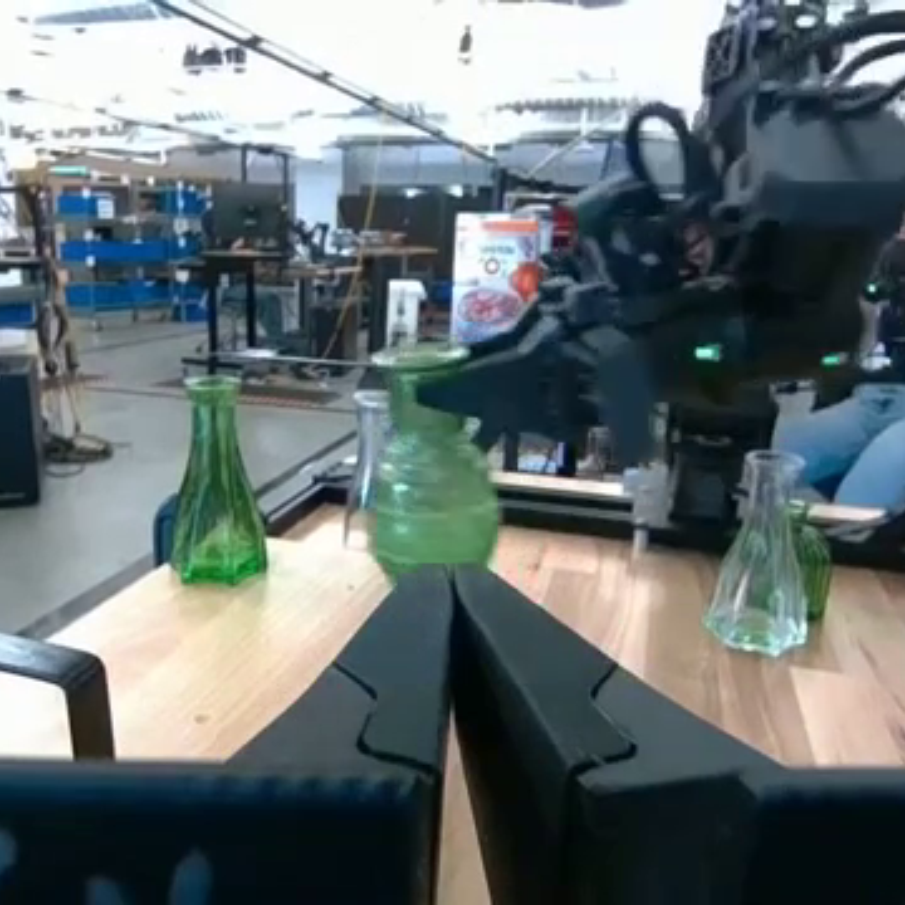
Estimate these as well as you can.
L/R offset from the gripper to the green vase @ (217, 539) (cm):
left 11.8
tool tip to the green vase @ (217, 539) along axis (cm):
38.1
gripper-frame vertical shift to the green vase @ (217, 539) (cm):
down 17.2
